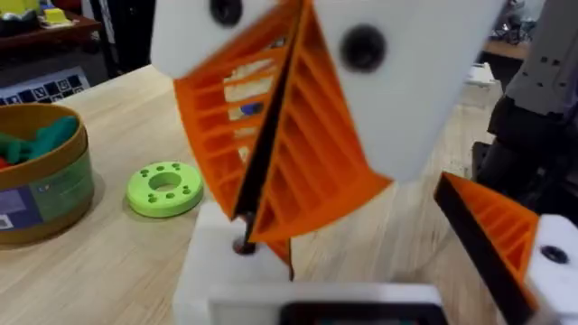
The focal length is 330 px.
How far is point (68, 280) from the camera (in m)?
0.308
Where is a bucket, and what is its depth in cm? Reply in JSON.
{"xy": [47, 185], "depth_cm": 31.2}
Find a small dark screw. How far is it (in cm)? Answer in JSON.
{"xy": [554, 254], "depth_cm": 14.2}
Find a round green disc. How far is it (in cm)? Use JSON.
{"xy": [165, 185], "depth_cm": 42.4}
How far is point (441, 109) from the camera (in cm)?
8.9
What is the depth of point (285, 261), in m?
0.161
